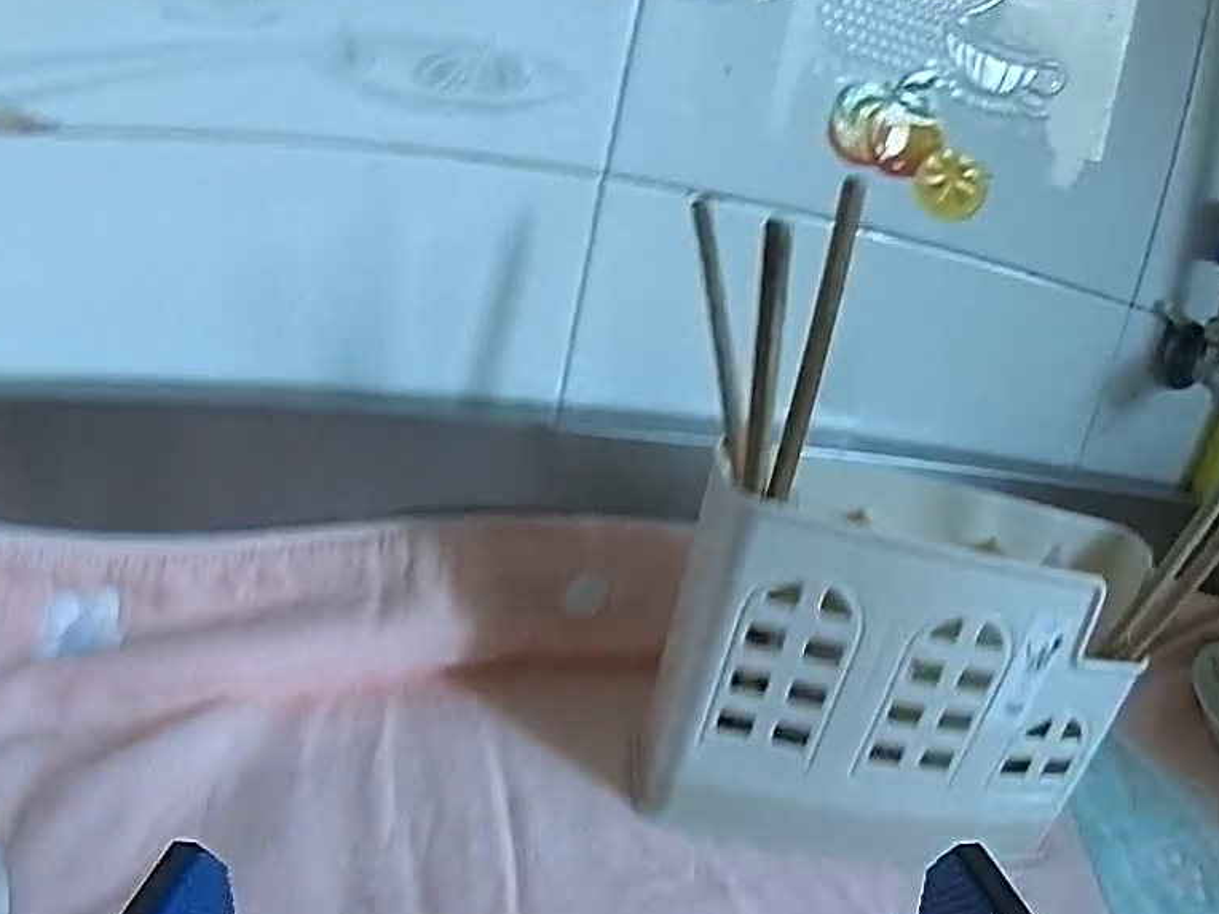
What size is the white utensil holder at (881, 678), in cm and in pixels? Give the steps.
True size ≈ 15.7 cm
Edge pixels: (862, 857), (939, 480)
Size in the image = √((939 - 862)² + (857 - 480)²) = 385 px
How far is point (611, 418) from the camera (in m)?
0.45
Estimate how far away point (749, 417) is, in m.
0.30
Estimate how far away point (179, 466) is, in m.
0.39
